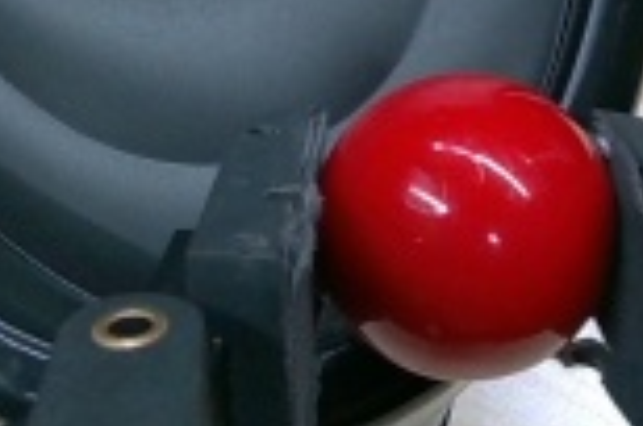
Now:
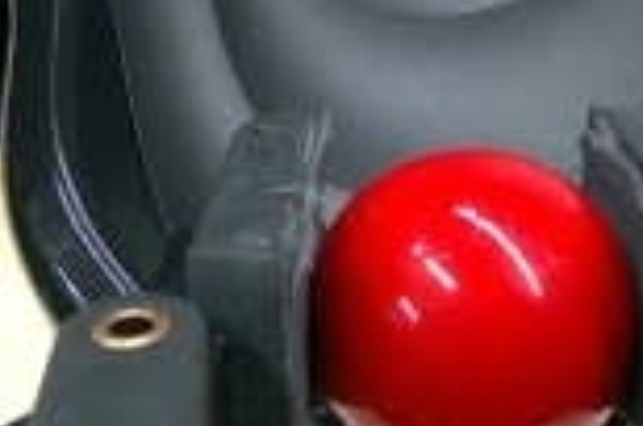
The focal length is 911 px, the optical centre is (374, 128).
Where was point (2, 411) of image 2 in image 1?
out of view
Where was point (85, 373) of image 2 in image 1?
on the gripper
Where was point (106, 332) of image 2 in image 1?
on the gripper
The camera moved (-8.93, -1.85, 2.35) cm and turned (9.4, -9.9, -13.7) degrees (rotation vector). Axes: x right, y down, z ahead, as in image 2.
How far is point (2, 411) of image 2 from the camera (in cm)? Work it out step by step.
In image 1: out of view, so can't triangulate
Depth by eye ~ 22.1 cm
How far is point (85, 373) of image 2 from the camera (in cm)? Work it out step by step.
In image 1: it moves with the camera, so can't triangulate
Depth by eye ~ 6.2 cm
